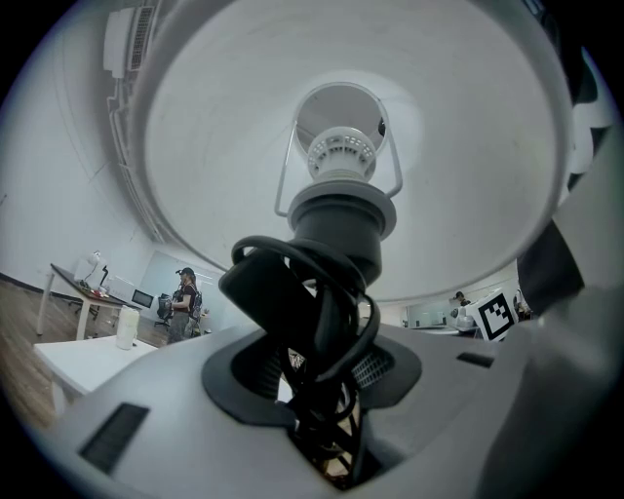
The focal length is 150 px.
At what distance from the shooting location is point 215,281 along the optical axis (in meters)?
4.811

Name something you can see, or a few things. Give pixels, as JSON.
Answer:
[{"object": "shade", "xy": [195, 146]}, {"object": "black cable", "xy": [367, 336]}]
